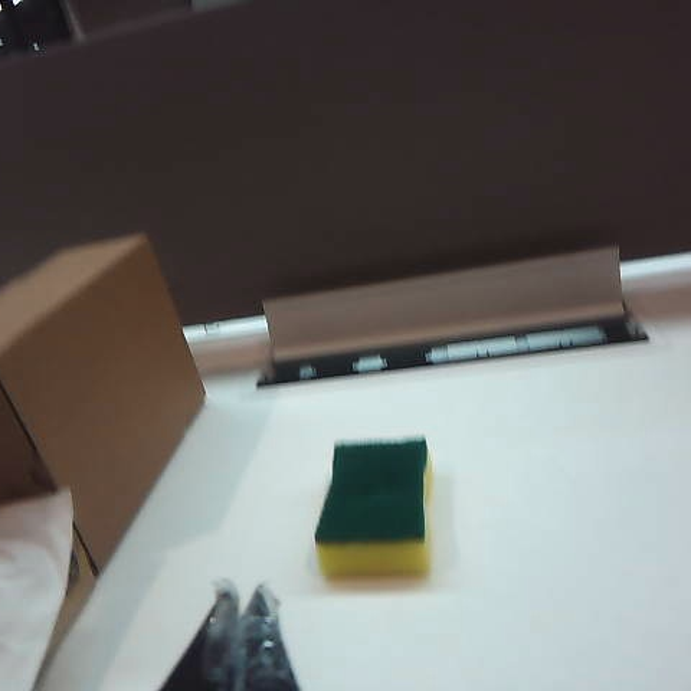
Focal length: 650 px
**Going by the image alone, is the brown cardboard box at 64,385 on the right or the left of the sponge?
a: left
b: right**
a

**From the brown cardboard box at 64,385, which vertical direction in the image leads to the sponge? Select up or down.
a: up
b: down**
b

